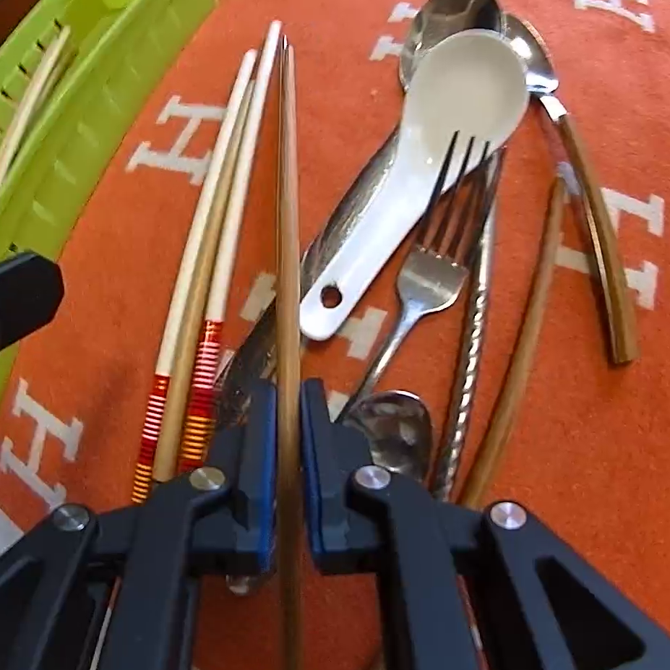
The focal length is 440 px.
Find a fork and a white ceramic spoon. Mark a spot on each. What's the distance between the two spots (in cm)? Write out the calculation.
Fork: at (438, 262), depth ~ 13.4 cm
White ceramic spoon: at (466, 86), depth ~ 13.6 cm
Gap in the image plane ~ 6.4 cm
Depth gap = 13.6 - 13.4 = 0.2 cm
Straight-line distance = sqrt(gap in the image plane**2 + depth gap**2) = sqrt(6.4**2 + 0.2**2) = 6.4 cm
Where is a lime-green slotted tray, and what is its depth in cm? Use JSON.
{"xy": [133, 8], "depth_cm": 16.8}
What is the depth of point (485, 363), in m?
0.12
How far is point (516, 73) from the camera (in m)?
0.13
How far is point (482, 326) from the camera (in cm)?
12.2
